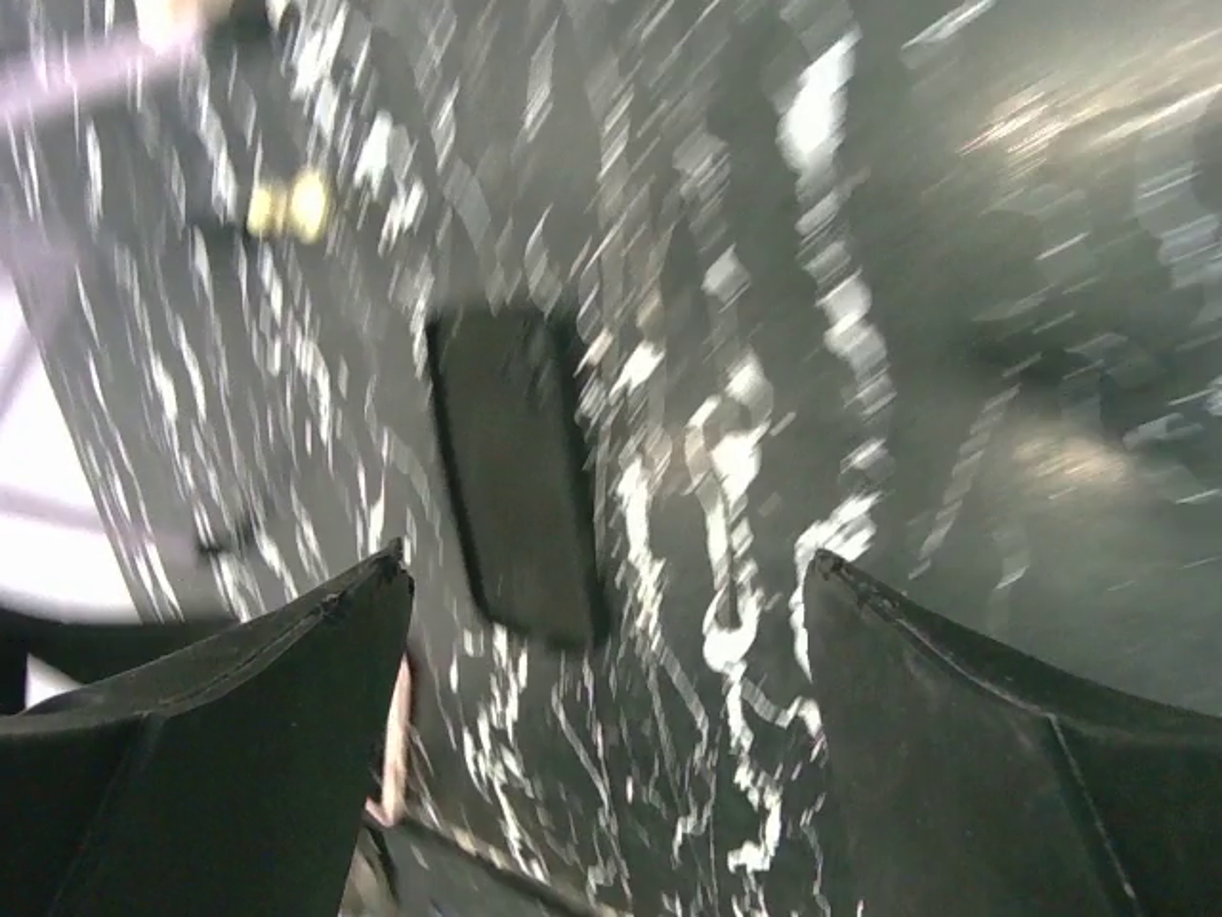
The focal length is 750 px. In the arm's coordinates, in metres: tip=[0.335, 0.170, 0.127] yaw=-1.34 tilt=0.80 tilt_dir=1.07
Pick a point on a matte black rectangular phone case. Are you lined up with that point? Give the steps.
Matte black rectangular phone case: pixel (516, 453)
Spot straight below the gripper: (823, 429)
Error right in the image ≈ -0.129 m
Error up in the image ≈ -0.037 m
Image right, in the arm's axes = (cos(yaw), sin(yaw)) = (cos(-1.34), sin(-1.34)) = (0.229, -0.973)
Image up, in the arm's axes = (-sin(yaw), cos(yaw)) = (0.973, 0.229)
Move = error right × image right + error up × image up = -0.129 × (0.229, -0.973) + (-0.037) × (0.973, 0.229) = (-0.066, 0.117) m
Goal = tip + move = (0.335, 0.170) + (-0.066, 0.117) = (0.269, 0.287) m
Distance to move = √((-0.066)² + 0.117²) = 0.134 m
Lined up (within 0.02 m)? 0.134 ≥ 0.02, so no
